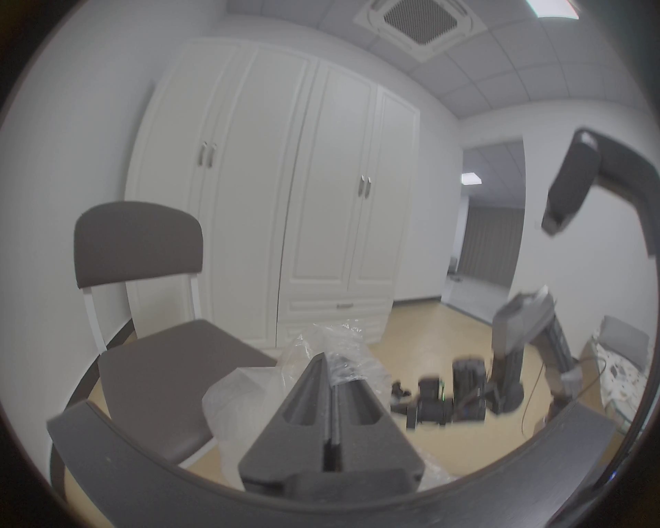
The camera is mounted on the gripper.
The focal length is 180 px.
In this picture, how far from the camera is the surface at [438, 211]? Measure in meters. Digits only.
2.000
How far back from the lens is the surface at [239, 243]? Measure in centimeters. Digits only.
75.2
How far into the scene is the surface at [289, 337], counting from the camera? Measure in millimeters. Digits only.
954
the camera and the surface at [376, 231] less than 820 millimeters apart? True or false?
False.
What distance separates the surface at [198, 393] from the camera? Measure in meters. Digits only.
0.251
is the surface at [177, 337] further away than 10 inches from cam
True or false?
True.
